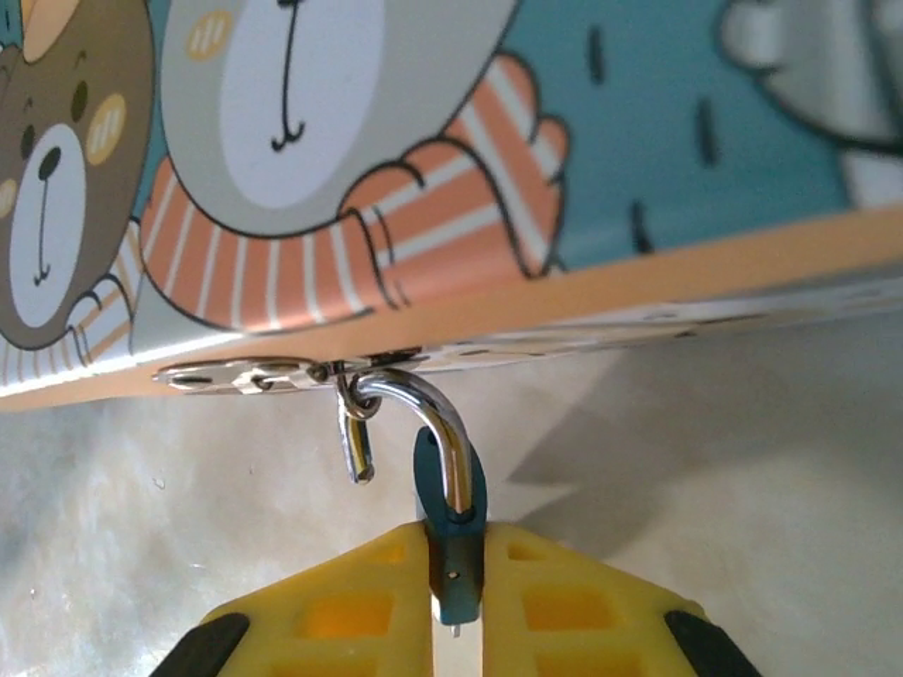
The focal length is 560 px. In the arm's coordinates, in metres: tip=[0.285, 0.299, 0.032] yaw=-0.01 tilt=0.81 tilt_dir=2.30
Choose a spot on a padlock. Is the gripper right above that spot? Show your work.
Padlock: pixel (452, 494)
Going straight down, the gripper lands at: (516, 531)
Gap right in the image: about 0.003 m
Gap up in the image: about 0.011 m
Image right, in the arm's axes = (cos(yaw), sin(yaw)) = (cos(-0.01), sin(-0.01)) = (1.000, -0.010)
Image up, in the arm's axes = (-sin(yaw), cos(yaw)) = (0.010, 1.000)
Move = gap right * image right + gap up * image up = 0.003 * (1.000, -0.010) + 0.011 * (0.010, 1.000) = (0.003, 0.011) m
Target = tip + move = (0.285, 0.299) + (0.003, 0.011) = (0.288, 0.310) m
Distance to move = sqrt(0.003^2 + 0.011^2) = 0.011 m
Lined up (within 0.02 m)? 0.011 < 0.02, so yes
